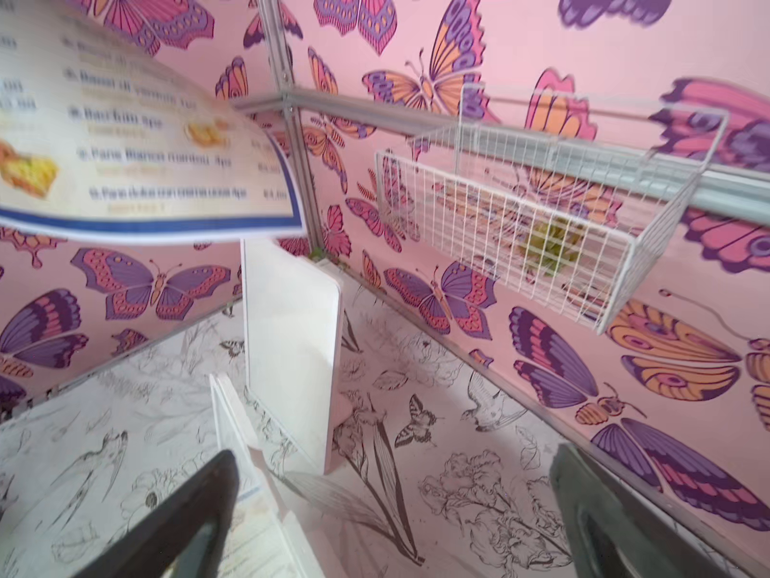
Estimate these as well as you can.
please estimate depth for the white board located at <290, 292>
Estimated at 43.4 cm.
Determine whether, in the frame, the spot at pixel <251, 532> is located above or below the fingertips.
The spot at pixel <251, 532> appears below the fingertips in the frame.
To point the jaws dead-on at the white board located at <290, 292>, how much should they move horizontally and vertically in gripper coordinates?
It's 14.5 cm to the left and 11.6 cm down.
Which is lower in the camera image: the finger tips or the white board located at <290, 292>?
The finger tips are lower in the camera image.
